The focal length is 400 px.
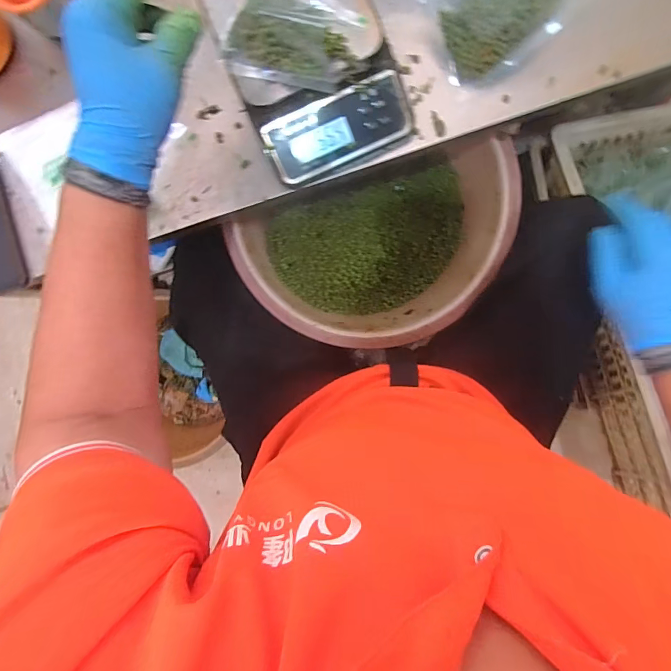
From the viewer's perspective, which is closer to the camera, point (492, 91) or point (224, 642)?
point (224, 642)

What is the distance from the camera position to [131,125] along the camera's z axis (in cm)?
27.3

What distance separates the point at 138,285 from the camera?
311mm

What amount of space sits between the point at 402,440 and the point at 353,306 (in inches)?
12.14

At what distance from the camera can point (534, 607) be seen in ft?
0.576

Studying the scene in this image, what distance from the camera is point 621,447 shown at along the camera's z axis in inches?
20.99

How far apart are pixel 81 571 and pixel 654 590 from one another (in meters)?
0.278

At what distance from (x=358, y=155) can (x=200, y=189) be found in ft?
0.577

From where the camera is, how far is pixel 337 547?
19.3cm

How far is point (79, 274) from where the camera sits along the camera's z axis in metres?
0.279

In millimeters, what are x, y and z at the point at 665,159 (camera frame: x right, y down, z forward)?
(486, -259, 542)

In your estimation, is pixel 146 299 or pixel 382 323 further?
pixel 382 323

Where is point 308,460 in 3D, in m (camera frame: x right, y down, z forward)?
(-0.017, 0.082, 0.273)

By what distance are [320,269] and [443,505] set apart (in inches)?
15.42

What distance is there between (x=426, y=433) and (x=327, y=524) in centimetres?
12.9

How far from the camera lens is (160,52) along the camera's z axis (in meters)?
0.263

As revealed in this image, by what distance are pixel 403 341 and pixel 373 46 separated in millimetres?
320

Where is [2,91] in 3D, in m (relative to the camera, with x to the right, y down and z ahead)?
(-0.393, -0.292, 0.492)

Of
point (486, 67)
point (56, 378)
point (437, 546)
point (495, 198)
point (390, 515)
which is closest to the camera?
point (437, 546)

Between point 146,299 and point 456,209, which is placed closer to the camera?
point 146,299

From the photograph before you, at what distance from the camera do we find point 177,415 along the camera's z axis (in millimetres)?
955

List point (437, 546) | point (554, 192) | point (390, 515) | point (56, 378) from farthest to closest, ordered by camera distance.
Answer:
point (554, 192), point (56, 378), point (390, 515), point (437, 546)

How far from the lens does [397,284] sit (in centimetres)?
61.2
